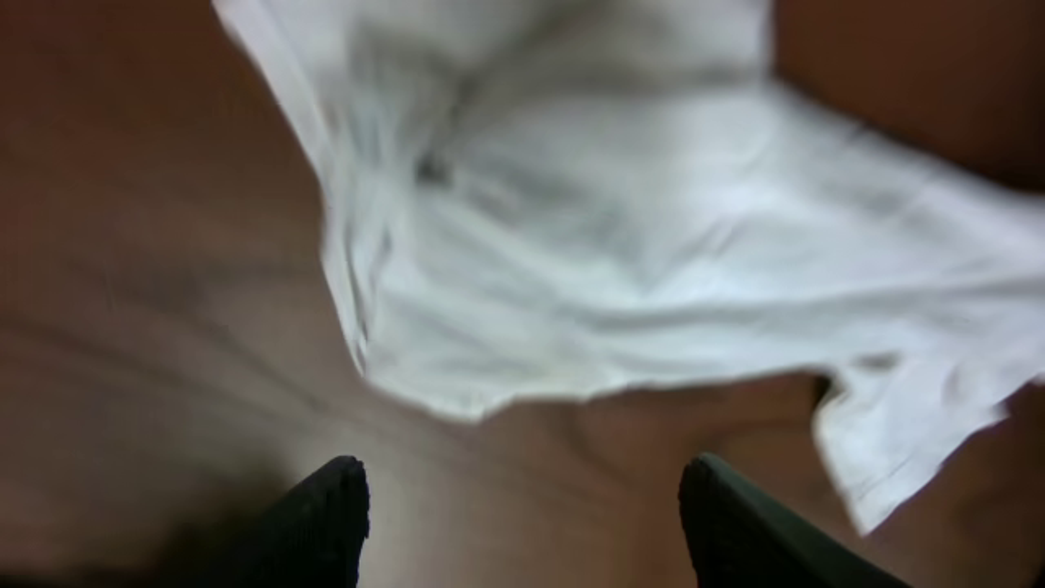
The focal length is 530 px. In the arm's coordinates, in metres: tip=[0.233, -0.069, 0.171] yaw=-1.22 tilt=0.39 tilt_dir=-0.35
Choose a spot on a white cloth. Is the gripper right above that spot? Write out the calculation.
White cloth: pixel (618, 222)
Where the gripper would land: (432, 304)
Gap right in the image ≈ 0.098 m
Gap up in the image ≈ 0.042 m
Image right, in the arm's axes = (cos(yaw), sin(yaw)) = (cos(-1.22), sin(-1.22)) = (0.344, -0.939)
Image up, in the arm's axes = (-sin(yaw), cos(yaw)) = (0.939, 0.344)
Move = gap right × image right + gap up × image up = 0.098 × (0.344, -0.939) + 0.042 × (0.939, 0.344) = (0.073, -0.078) m
New position = tip + move = (0.233, -0.069) + (0.073, -0.078) = (0.306, -0.147) m
Length of the move = √(0.073² + (-0.078)²) = 0.107 m
Lined up (within 0.02 m)? 0.107 ≥ 0.02, so no
